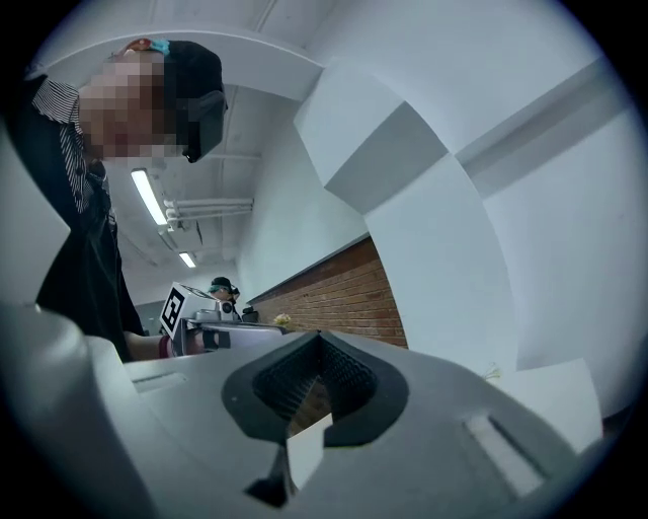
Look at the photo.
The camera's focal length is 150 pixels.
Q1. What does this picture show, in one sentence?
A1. Seen through a round wide-angle lens, a gripper with dark jaws is in the foreground, with a person in dark clothing on the left, white walls and ceiling lights, and a brick section behind.

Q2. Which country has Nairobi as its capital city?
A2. Kenya

Q3. Straight-line distance, the surface at x=261, y=278 to the surface at x=449, y=254?
A3. 2.424 metres

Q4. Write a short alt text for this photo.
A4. A fisheye view over a gripper shows a person in a dark cap leaning in at the left of a white room.

Q5. How much is the distance from the surface at x=372, y=258 to the brick wall seen at x=334, y=294?
A5. 0.482 metres

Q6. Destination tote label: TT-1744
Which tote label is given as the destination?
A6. TT-1744

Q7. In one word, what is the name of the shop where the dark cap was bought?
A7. Unknown

